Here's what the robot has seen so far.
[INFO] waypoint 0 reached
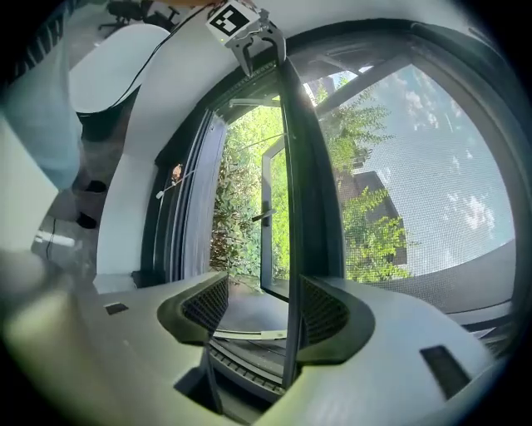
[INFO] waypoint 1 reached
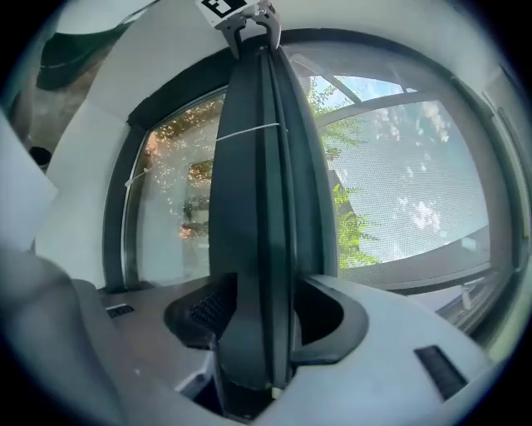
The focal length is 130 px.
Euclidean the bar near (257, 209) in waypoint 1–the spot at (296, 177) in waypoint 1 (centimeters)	5.0
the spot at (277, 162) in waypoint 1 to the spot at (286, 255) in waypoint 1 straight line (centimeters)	8.8
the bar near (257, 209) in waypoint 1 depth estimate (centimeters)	12.6
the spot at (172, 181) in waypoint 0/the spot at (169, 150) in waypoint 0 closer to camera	spot at (169, 150) in waypoint 0
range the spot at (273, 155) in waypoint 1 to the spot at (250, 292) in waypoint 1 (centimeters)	14.4
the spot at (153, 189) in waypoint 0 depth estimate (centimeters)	68.8
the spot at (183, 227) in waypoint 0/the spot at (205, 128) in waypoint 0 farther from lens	spot at (205, 128) in waypoint 0
